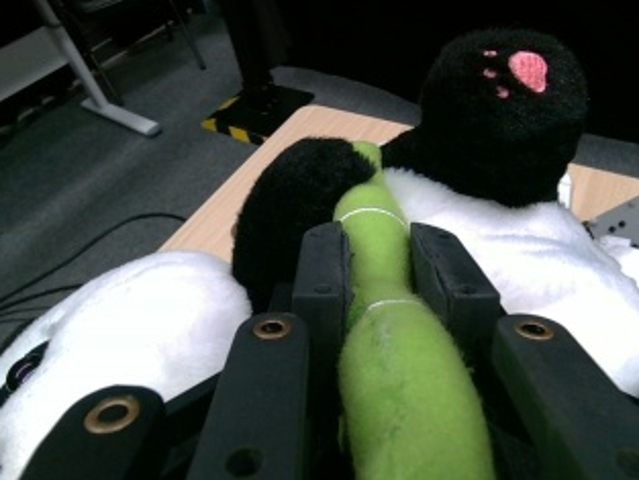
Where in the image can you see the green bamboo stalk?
(376, 301)

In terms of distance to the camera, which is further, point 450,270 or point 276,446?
point 450,270

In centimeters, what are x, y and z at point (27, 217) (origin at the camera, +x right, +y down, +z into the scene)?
(-105.0, -8.1, 163.4)

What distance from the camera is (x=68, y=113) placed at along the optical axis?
6.858 feet

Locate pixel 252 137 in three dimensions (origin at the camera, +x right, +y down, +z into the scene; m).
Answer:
(-0.261, -0.398, 1.742)

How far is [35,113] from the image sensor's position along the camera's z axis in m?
2.130

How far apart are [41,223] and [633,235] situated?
1771 mm

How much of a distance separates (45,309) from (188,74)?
1.327 m

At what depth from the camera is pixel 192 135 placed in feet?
5.954

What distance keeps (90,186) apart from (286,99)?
0.827 m

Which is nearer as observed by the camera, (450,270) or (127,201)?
(450,270)

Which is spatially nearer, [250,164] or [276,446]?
[276,446]

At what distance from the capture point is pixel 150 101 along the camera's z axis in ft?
6.753

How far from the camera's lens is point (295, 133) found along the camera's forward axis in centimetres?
64.6

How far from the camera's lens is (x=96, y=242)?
4.908 ft

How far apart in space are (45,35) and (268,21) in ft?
3.272

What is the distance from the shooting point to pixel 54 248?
4.942ft

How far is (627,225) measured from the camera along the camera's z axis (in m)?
0.296
